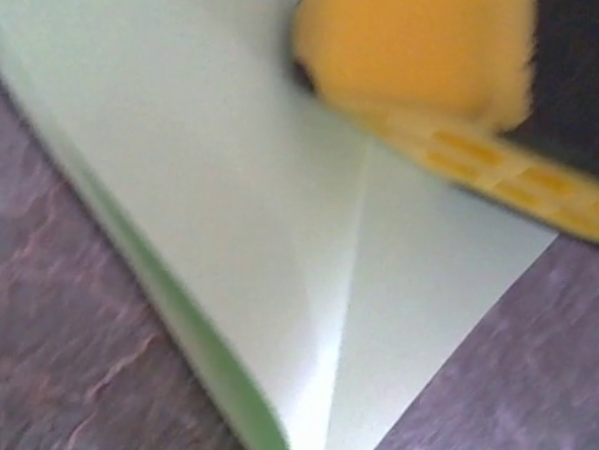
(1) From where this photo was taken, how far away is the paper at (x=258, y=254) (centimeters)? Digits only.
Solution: 10.1
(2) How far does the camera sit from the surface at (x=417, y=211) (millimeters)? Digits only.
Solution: 122
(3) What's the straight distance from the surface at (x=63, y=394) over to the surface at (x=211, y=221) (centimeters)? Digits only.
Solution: 3.0
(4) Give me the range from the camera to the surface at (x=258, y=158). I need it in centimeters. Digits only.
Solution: 10.1
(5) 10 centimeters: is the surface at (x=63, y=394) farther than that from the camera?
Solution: No.
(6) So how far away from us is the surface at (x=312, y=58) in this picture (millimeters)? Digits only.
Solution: 95
